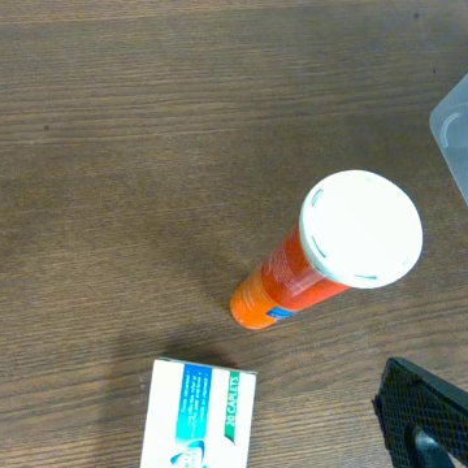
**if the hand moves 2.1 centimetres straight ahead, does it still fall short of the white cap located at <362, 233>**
Yes

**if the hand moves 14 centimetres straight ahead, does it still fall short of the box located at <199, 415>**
No

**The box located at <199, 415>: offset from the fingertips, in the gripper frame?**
1.0 centimetres to the right, 9.1 centimetres down, 7.0 centimetres forward

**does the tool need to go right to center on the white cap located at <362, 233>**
Yes

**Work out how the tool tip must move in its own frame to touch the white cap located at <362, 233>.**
5.1 centimetres to the right, 2.1 centimetres up, 3.4 centimetres forward

